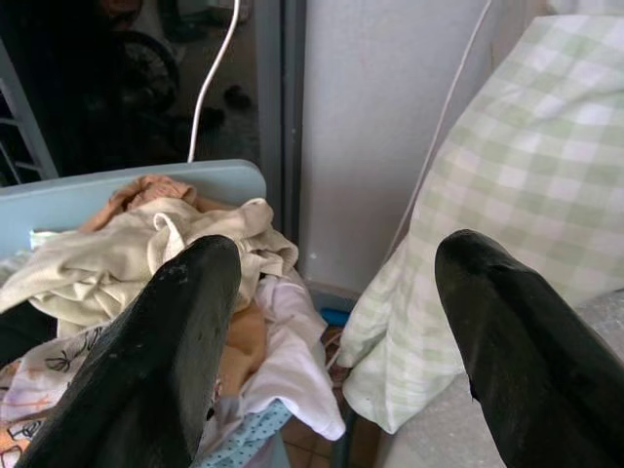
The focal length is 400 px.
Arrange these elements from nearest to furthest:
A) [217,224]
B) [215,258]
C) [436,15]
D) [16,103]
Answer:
[215,258]
[217,224]
[436,15]
[16,103]

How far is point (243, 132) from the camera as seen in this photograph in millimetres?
904

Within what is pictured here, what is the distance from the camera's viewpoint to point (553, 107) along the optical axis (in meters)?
0.214

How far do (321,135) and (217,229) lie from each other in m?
0.505

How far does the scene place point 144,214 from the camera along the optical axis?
0.374m

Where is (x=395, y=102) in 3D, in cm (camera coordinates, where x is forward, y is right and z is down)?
(73.0, 14.9, -23.8)

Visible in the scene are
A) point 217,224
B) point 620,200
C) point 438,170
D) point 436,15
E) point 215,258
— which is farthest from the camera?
point 436,15

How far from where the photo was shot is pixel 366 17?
0.661 meters

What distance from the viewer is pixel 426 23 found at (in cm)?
64.0

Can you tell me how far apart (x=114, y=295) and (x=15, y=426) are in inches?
4.07

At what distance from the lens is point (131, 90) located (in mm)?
945

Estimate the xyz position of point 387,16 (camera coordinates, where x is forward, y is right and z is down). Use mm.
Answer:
(651, 120, -359)

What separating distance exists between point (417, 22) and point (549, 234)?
551 millimetres

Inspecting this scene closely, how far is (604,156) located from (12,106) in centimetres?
108.8

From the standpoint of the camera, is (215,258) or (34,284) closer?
(215,258)

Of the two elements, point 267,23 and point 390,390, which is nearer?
point 390,390

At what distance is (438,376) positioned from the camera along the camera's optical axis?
0.275 m

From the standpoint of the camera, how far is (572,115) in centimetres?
20.4

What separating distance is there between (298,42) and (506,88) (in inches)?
20.63

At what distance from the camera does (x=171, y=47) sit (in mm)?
875

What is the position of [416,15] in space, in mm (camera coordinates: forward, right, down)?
(637, 166, -353)

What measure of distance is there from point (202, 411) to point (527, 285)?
66mm
